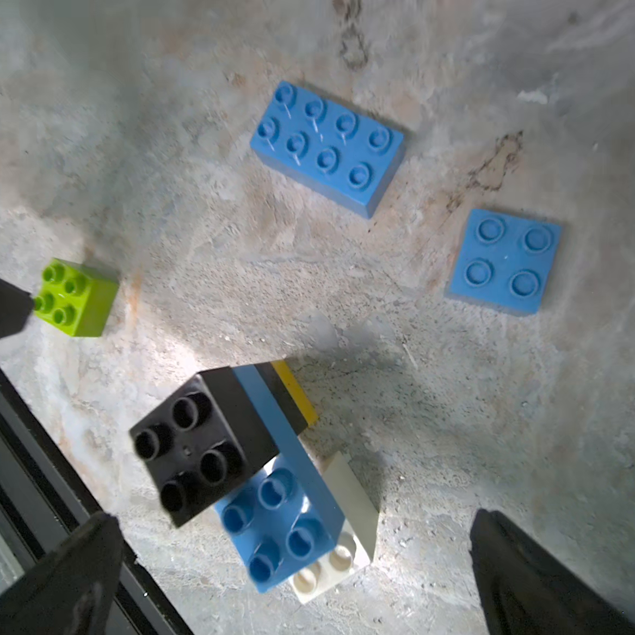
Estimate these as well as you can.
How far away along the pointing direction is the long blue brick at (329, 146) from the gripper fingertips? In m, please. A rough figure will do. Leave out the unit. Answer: 0.11
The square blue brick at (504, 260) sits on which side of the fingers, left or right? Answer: right
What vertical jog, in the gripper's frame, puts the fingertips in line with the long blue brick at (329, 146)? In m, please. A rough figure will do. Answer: up 0.08
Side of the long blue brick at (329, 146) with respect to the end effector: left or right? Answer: right
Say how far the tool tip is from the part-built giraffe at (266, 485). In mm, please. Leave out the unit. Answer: 22
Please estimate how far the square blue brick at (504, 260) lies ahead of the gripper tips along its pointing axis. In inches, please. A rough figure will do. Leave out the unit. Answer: 3
